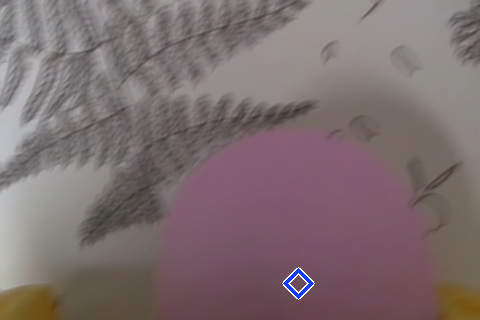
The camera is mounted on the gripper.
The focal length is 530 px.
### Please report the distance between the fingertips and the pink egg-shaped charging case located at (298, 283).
About 0.023m.

